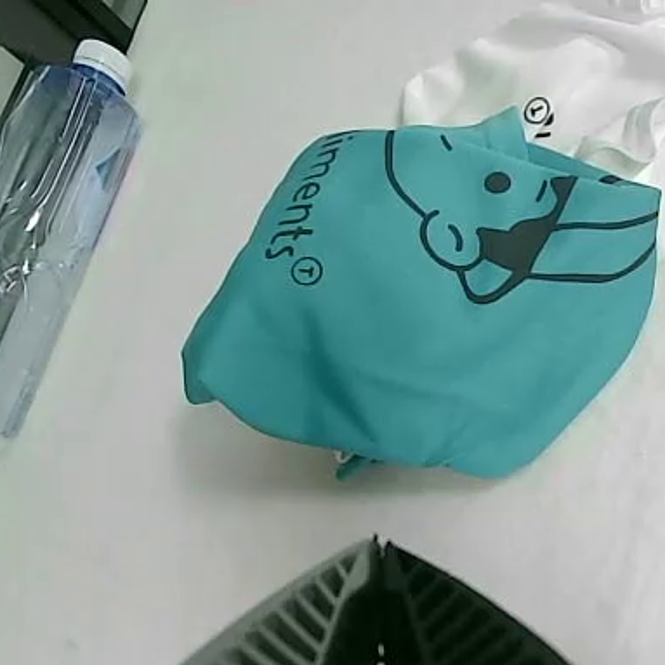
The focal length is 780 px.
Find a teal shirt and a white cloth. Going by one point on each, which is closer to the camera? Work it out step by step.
Teal shirt: pixel (438, 287), depth: about 29.7 cm
White cloth: pixel (601, 77), depth: about 34.3 cm
Compare the depths: 29.7 < 34.3
Closer to the camera: teal shirt
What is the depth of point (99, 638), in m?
0.370
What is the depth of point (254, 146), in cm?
43.7
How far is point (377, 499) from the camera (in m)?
0.330
